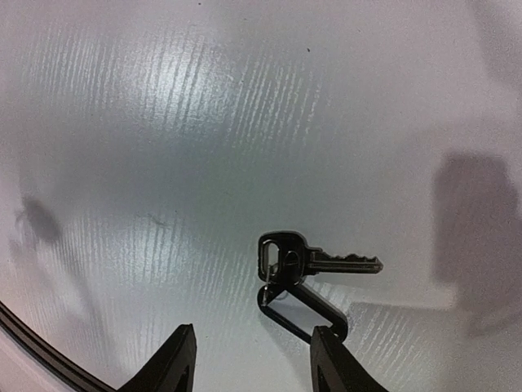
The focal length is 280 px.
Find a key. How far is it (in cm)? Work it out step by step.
Location: (298, 260)
Endpoints: (258, 258), (377, 258)
Size in pixels = 377 - 258 = 119 px
True size ≈ 4.9 cm
Depth = focal length * true size / size in pixels = 280 * 4.9 / 119 = 11.5 cm
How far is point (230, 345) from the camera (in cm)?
13.2
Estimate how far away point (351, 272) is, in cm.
10.7
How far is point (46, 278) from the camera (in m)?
0.166
